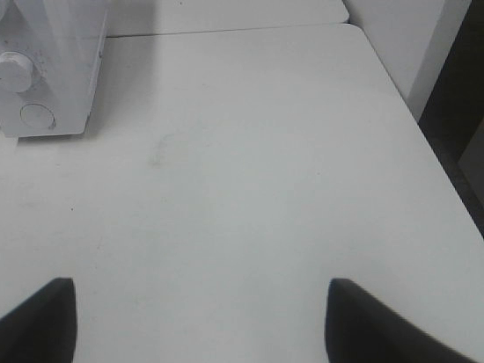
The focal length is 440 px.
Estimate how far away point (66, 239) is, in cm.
43.8
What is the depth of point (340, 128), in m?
0.531
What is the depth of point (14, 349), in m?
0.081
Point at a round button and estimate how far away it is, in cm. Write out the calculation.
Location: (37, 116)
Opposite edges: (20, 116), (54, 116)
Span in pixels = 54 - 20 = 34 px
Physical span ≈ 3.7 cm
Distance from the camera = focal length × physical span / span in pixels = 440 × 3.7 / 34 = 47.9 cm
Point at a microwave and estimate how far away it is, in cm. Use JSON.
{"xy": [19, 61], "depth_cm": 43.1}
